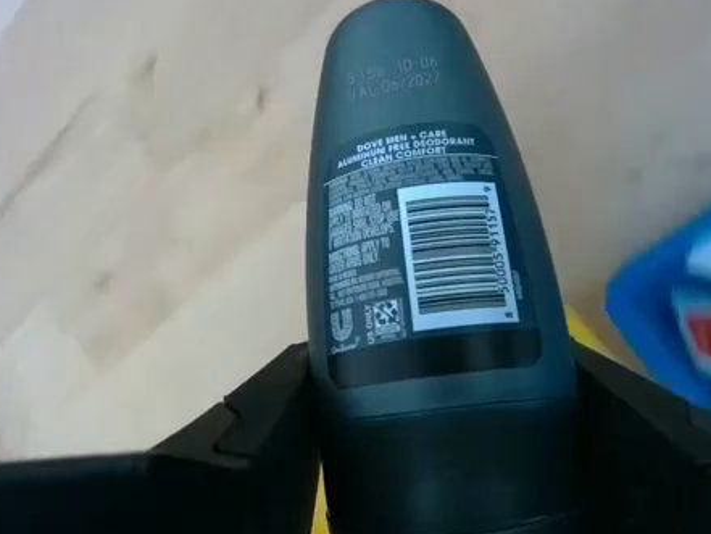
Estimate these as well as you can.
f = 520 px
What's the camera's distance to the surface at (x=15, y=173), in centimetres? ~24.7 cm.
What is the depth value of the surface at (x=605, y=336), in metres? ~0.182 m.
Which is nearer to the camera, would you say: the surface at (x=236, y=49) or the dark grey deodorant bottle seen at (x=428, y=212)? The dark grey deodorant bottle seen at (x=428, y=212).
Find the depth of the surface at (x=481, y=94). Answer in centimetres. ~9.2 cm.
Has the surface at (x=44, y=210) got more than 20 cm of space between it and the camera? Yes.
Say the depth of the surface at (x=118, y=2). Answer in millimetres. ~214 mm.
